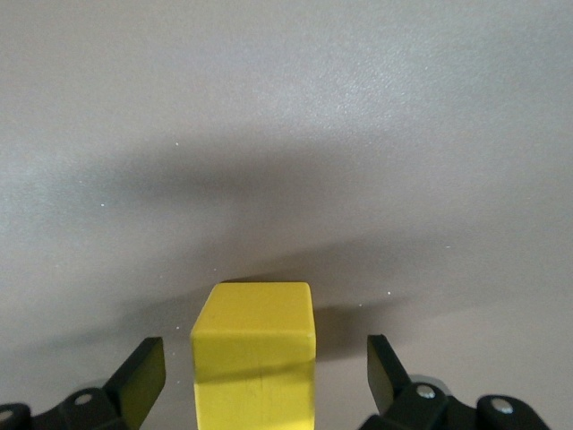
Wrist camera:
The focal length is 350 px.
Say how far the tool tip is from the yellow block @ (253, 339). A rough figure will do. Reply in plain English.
The Euclidean distance from the gripper fingertips to the yellow block @ (253, 339) is 3cm.
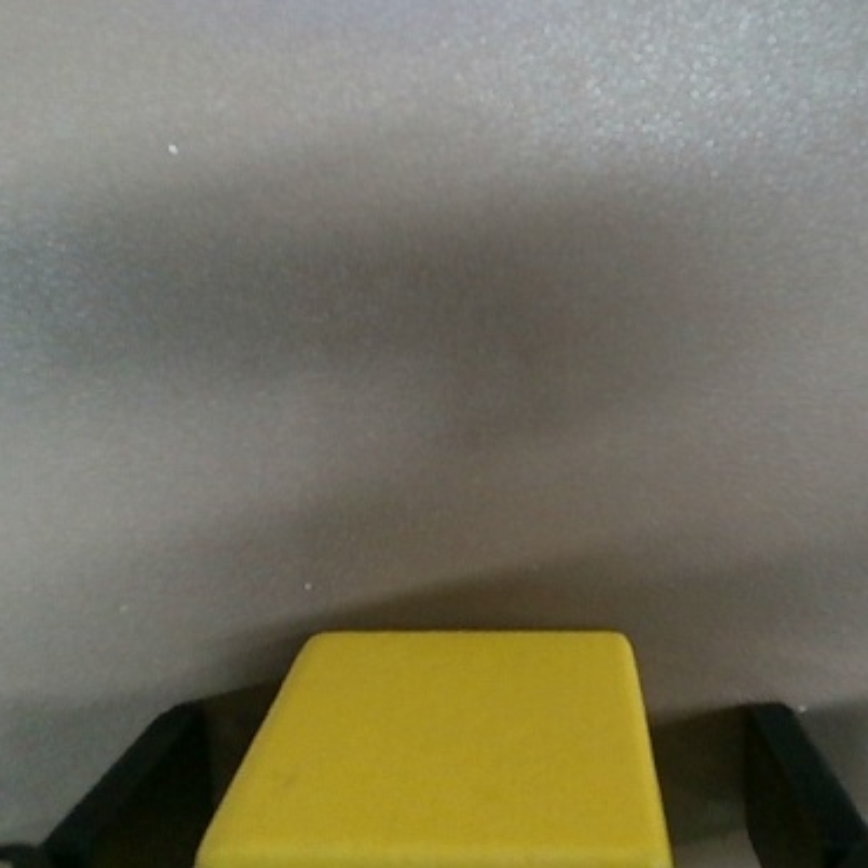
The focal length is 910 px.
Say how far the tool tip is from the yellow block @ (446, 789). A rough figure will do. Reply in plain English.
The Euclidean distance from the gripper fingertips to the yellow block @ (446, 789) is 6cm.
